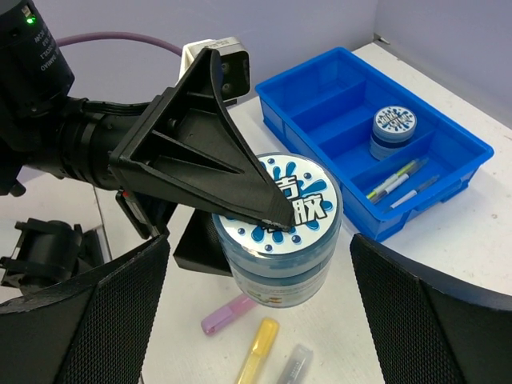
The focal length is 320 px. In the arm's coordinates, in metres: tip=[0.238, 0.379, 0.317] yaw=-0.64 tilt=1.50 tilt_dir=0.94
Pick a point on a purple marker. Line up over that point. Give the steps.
Purple marker: pixel (241, 304)
Spot straight below the gripper: (259, 234)
Error right in the image ≈ -0.074 m
Error up in the image ≈ 0.058 m (measured parallel to the ground, though from here the point appears below the landing spot)
Image right, in the arm's axes = (cos(yaw), sin(yaw)) = (cos(-0.64), sin(-0.64)) = (0.802, -0.597)
Image up, in the arm's axes = (-sin(yaw), cos(yaw)) = (0.597, 0.802)
Move = error right * image right + error up * image up = -0.074 * (0.802, -0.597) + 0.058 * (0.597, 0.802) = (-0.025, 0.091) m
Target = tip + move = (0.238, 0.379) + (-0.025, 0.091) = (0.213, 0.470) m
Length of the move = sqrt((-0.025)^2 + 0.091^2) = 0.094 m
Lined up already (within 0.02 m)? 0.094 >= 0.02, so no
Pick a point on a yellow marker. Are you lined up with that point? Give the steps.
Yellow marker: pixel (267, 332)
Spot straight below the gripper: (259, 234)
Error right in the image ≈ -0.038 m (measured parallel to the ground, though from here the point appears right of the landing spot)
Error up in the image ≈ 0.021 m (measured parallel to the ground, though from here the point appears below the landing spot)
Image right, in the arm's axes = (cos(yaw), sin(yaw)) = (cos(-0.64), sin(-0.64)) = (0.802, -0.597)
Image up, in the arm's axes = (-sin(yaw), cos(yaw)) = (0.597, 0.802)
Move = error right * image right + error up * image up = -0.038 * (0.802, -0.597) + 0.021 * (0.597, 0.802) = (-0.018, 0.040) m
Target = tip + move = (0.238, 0.379) + (-0.018, 0.040) = (0.220, 0.419) m
Length of the move = sqrt((-0.018)^2 + 0.040^2) = 0.044 m
Lined up (within 0.02 m)? 0.044 >= 0.02, so no
